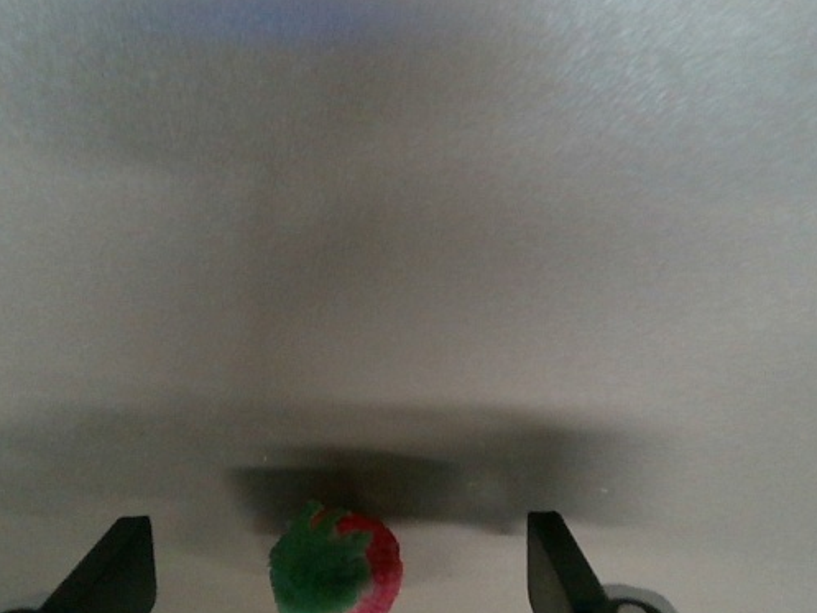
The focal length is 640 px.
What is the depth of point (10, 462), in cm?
16.7
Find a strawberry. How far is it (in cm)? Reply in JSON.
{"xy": [334, 562], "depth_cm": 14.5}
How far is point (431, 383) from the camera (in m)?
0.149
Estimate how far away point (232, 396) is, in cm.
15.5
